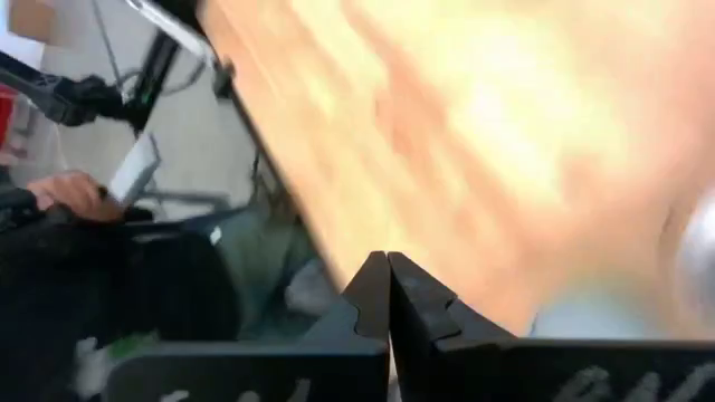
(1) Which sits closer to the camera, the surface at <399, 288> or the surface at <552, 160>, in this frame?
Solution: the surface at <399, 288>
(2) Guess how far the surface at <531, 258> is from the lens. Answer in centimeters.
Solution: 29.1 centimeters
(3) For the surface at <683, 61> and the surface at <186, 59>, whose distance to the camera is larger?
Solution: the surface at <186, 59>
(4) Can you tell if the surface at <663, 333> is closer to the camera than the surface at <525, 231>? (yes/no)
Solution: yes
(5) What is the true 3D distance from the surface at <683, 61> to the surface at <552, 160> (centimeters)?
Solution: 9.6 centimeters
